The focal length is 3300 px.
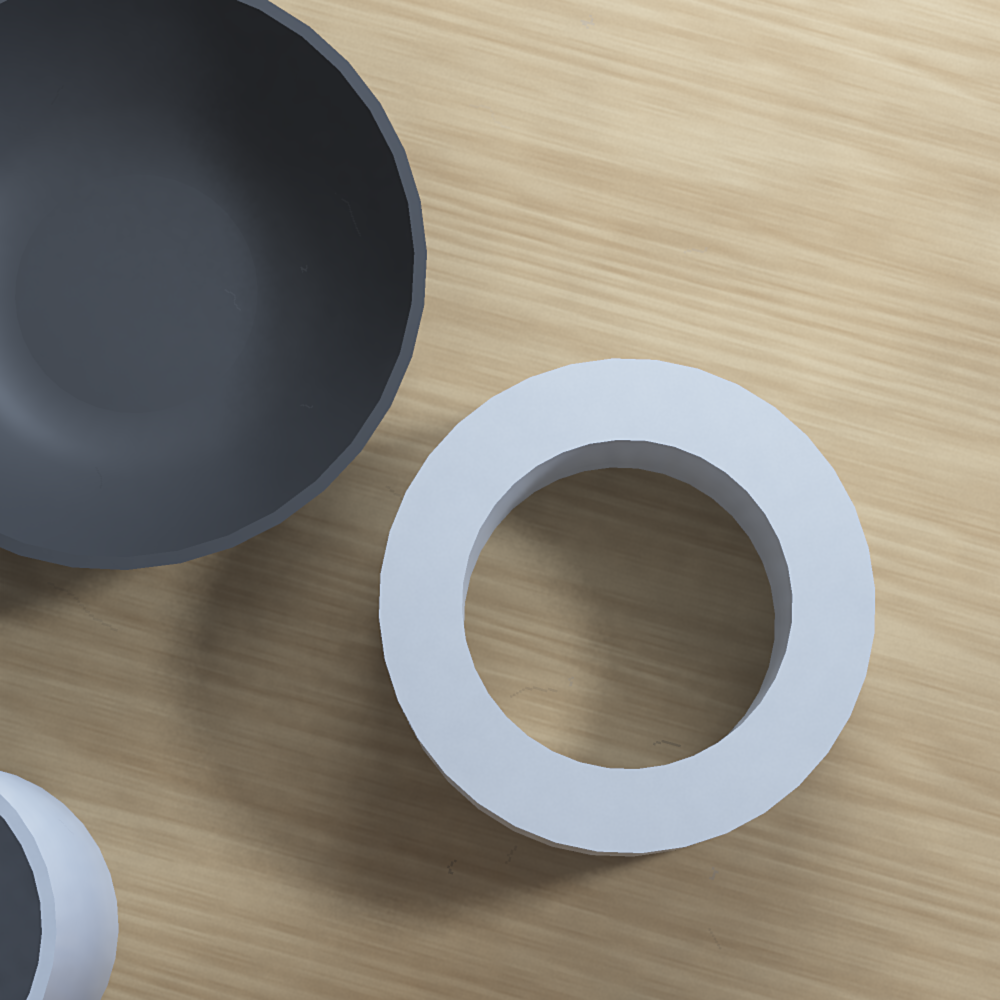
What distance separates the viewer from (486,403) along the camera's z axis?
2.507ft

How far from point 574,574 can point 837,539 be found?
7.6 cm

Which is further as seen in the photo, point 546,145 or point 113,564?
point 546,145

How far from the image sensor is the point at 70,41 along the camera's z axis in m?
0.799

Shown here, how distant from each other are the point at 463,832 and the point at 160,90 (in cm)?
19.6

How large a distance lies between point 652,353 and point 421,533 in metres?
0.089

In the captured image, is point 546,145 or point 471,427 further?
point 546,145

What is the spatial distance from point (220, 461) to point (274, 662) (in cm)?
5.1

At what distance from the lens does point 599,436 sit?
763mm

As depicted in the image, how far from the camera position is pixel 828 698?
75.6 cm

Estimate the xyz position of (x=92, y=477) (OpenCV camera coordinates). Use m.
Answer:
(-0.099, -0.005, 0.799)

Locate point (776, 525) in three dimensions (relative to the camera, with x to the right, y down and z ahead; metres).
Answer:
(0.064, 0.006, 0.761)

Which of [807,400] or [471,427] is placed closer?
[471,427]

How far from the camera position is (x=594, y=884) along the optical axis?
2.619 feet

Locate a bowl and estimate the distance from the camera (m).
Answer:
(190, 275), 0.812 m

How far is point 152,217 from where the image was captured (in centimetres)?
81.4

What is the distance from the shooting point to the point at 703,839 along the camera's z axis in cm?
75.2

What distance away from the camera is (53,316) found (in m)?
0.811
